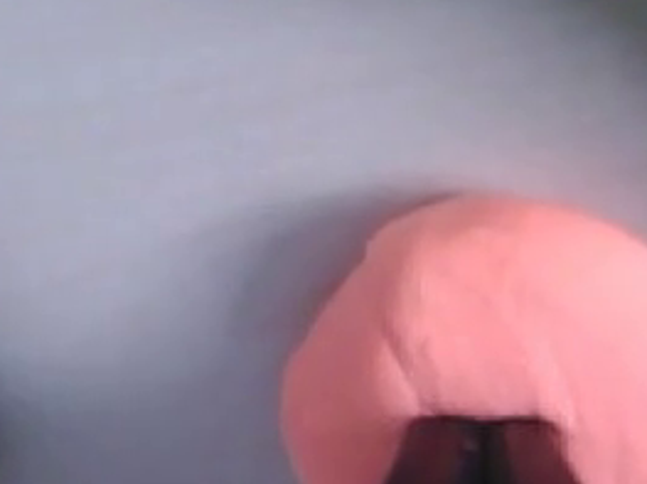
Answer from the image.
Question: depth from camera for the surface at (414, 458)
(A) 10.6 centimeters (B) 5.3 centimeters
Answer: (A)

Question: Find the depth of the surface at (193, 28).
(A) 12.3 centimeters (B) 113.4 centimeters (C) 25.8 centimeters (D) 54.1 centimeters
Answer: (A)

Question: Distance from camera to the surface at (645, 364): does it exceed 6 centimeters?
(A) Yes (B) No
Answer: (A)

